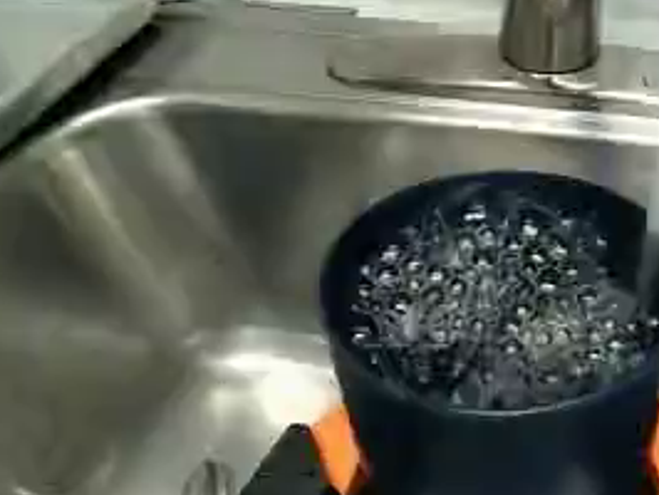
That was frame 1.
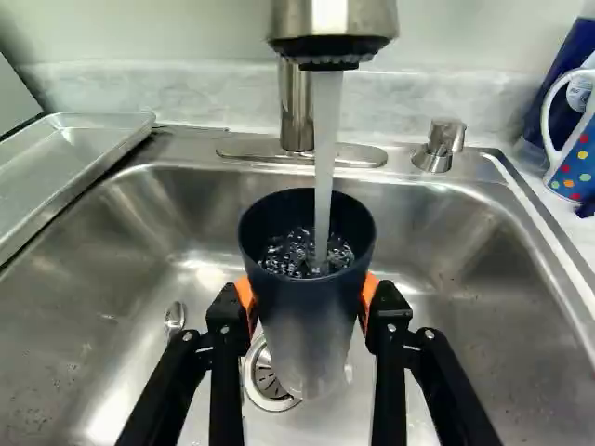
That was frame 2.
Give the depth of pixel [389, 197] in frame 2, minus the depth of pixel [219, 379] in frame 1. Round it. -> -15 centimetres.
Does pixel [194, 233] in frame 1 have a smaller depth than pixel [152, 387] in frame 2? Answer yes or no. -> No.
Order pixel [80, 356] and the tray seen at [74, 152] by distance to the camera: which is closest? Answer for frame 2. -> Pixel [80, 356].
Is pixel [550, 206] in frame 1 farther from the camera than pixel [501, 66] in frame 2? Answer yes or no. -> No.
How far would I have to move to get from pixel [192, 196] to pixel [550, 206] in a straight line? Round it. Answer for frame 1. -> Approx. 32 centimetres.
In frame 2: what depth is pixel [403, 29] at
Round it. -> Approx. 30 centimetres.
